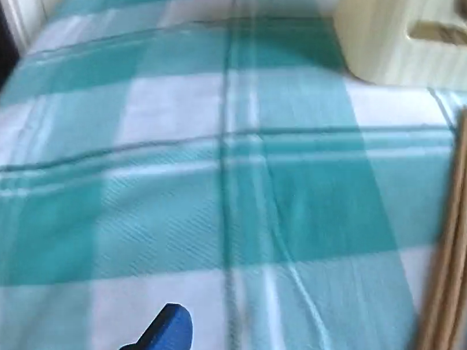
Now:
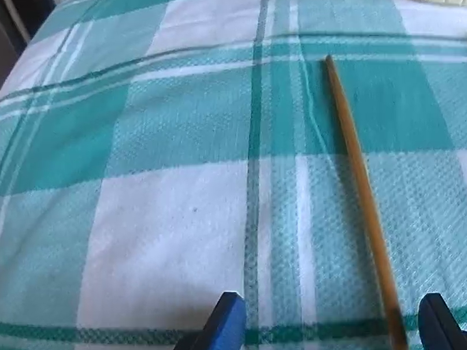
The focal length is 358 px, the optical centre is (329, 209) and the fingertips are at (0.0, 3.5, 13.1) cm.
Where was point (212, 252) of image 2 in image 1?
out of view
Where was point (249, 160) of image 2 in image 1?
[224, 269]
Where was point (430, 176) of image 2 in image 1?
[377, 277]
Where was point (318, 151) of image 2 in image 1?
[282, 258]
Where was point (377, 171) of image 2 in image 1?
[333, 276]
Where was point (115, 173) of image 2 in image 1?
[104, 276]
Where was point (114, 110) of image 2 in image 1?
[93, 208]
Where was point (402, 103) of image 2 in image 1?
[353, 206]
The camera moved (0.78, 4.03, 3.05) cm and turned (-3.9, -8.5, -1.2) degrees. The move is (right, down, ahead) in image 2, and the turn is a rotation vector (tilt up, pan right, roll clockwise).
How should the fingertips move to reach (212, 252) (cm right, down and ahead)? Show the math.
Same point in image 1: out of view, so can't triangulate
Depth: about 13.7 cm
Right of the camera: about -4.7 cm
Down from the camera: about 1.7 cm
From the fingertips = (right, down, depth) - fingertips = (-4.7, 1.7, 13.7) - (0.0, 3.5, 13.1) = (-4.7, -1.8, 0.6) cm
Would closing now pinch that exact spot? maybe
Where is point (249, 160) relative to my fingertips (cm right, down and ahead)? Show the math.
Same point in image 1: (224, 269)
Lens distortion: small
Corrected for the turn = (224, 269) rotated by (3.9, 8.5, 1.2) degrees = (279, 241)
Parallax in y = 241 - 160 = 81 px
Pixels from centre = 241 - 209 = 32 px
Depth = (focal length * move down - pixels from centre * move ahead) / parallax = (358 * 4.03 - 32 * 3.05) / 81 = (1442.74 - 97.6) / 81 = 1345.14 / 81 = 16.6 cm
Right of the camera = (x - centre x) * depth / focal length = (249 - 329) * 16.6 / 358 = -3.7 cm
Down from the camera = (y - centre y) * depth / focal length = (160 - 209) * 16.6 / 358 = -2.3 cm
From the fingertips = (right, down, depth) - fingertips = (-3.7, -2.3, 16.6) - (0.0, 3.5, 13.1) = (-3.7, -5.8, 3.5) cm
Would closing now pinch that exact spot? no
